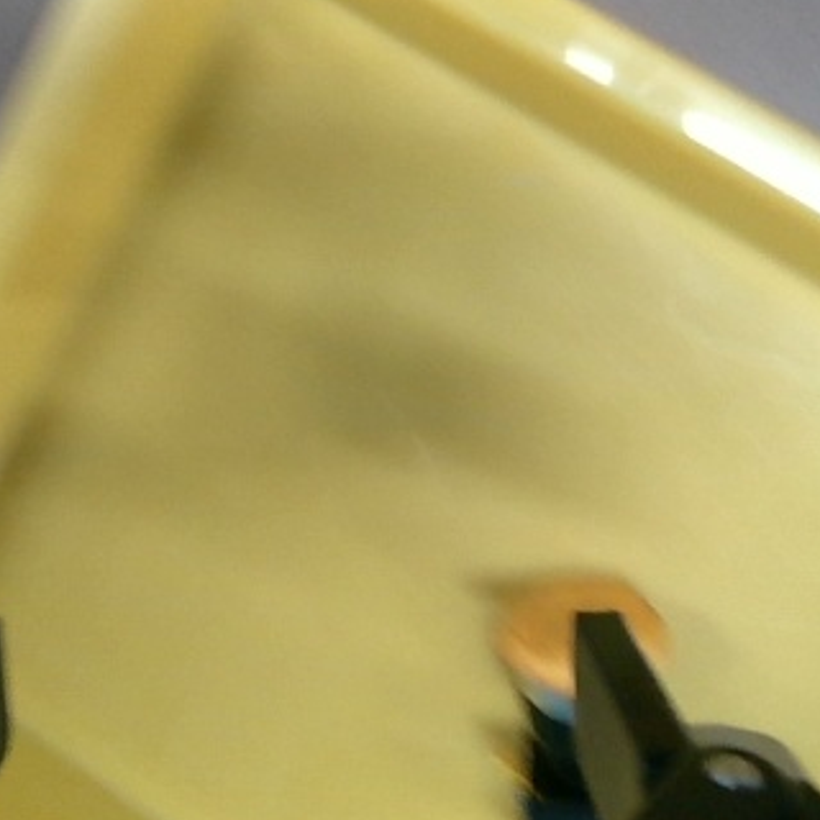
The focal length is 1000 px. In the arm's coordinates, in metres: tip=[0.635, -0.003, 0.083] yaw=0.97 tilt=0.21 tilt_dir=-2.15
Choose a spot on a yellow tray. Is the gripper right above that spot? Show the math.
Yellow tray: pixel (362, 295)
Where the gripper would land: (376, 476)
Error right in the image: about -0.003 m
Error up in the image: about 0.044 m
Image right, in the arm's axes = (cos(yaw), sin(yaw)) = (cos(0.97), sin(0.97)) = (0.565, 0.825)
Image up, in the arm's axes = (-sin(yaw), cos(yaw)) = (-0.825, 0.565)
Move = error right * image right + error up * image up = -0.003 * (0.565, 0.825) + 0.044 * (-0.825, 0.565) = (-0.038, 0.022) m
Goal = tip + move = (0.635, -0.003) + (-0.038, 0.022) = (0.597, 0.019) m
Length of the move = sqrt((-0.038)^2 + 0.022^2) = 0.044 m
Lined up (within 0.02 m)? 0.044 >= 0.02, so no
